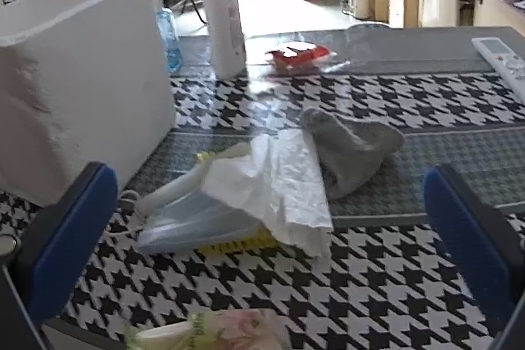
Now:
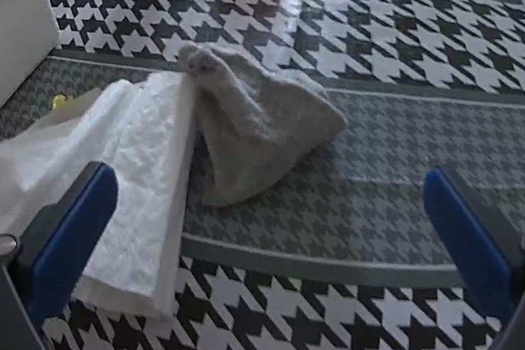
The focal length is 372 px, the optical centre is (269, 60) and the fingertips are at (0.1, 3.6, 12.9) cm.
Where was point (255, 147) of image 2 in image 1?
[360, 156]
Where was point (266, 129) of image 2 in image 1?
[365, 146]
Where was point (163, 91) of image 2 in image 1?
[294, 137]
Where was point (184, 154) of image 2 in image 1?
[318, 167]
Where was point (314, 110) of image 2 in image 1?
[390, 132]
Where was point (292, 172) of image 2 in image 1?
[376, 175]
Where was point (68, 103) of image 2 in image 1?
[216, 155]
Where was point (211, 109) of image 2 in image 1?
[323, 145]
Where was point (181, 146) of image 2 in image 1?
[316, 162]
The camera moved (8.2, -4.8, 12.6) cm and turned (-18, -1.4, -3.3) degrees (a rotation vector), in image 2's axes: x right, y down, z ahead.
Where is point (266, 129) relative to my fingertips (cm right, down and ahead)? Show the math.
In image 1: (365, 146)
Lens distortion: small
Without the rotation = (365, 146) rotated by (18, 1.4, 3.3) degrees = (371, 33)
Shift in x = 371 - 266 = 105 px
Pixels from centre = 371 - 269 = 102 px
Depth = (focal length · move right - pixels from centre · move ahead) / shift = (372 · 8.2 - 102 · 12.6) / 105 = (3050.4 - 1285.2) / 105 = 1765.2 / 105 = 16.8 cm
Right of the camera = (x - centre x) · depth / focal length = (266 - 269) · 16.8 / 372 = -0.1 cm
Down from the camera = (y - centre y) · depth / focal length = (129 - 60) · 16.8 / 372 = 3.1 cm
Offset = (right, down, depth) - fingertips = (-0.1, 3.1, 16.8) - (0.1, 3.6, 12.9) = (-0.2, -0.5, 3.9) cm
If I closed now, would that point be between the fingertips? no
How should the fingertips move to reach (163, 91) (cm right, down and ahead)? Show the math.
In image 1: (294, 137)
Lens distortion: small
Without the rotation = (294, 137) rotated by (18, 1.4, 3.3) degrees = (302, 21)
Shift in x = 302 - 163 = 139 px
Pixels from centre = 302 - 269 = 33 px
Depth = (focal length · move right - pixels from centre · move ahead) / shift = (372 · 8.2 - 33 · 12.6) / 139 = (3050.4 - 415.8) / 139 = 2634.6 / 139 = 19.0 cm
Right of the camera ≈ -5.6 cm
Down from the camera ≈ 1.7 cm
Offset = (right, down, depth) - fingertips = (-5.6, 1.7, 19.0) - (0.1, 3.6, 12.9) = (-5.7, -1.9, 6.1) cm
If I closed now, would that point be between the fingertips? no
